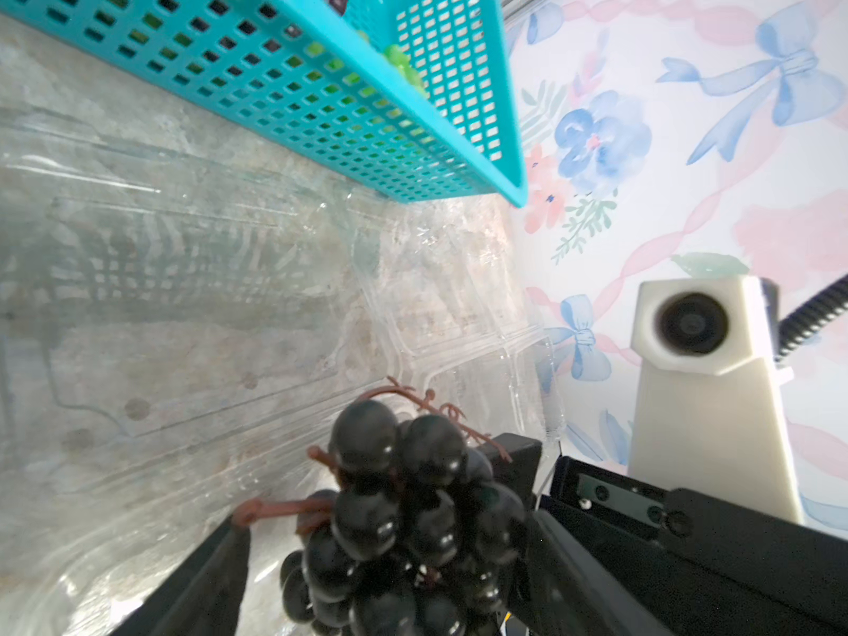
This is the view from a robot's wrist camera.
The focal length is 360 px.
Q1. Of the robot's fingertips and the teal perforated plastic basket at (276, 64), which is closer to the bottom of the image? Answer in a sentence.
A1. The robot's fingertips are closer to the bottom edge than the teal perforated plastic basket at (276, 64).

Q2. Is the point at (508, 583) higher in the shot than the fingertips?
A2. No.

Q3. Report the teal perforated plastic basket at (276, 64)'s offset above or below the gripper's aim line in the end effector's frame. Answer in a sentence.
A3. Moving 4.4 in up aligns it.

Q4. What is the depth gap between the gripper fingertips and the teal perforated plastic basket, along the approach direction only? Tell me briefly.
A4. Approx. 4.3 in.

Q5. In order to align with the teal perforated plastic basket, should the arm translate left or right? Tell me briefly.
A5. Confirmed: left.

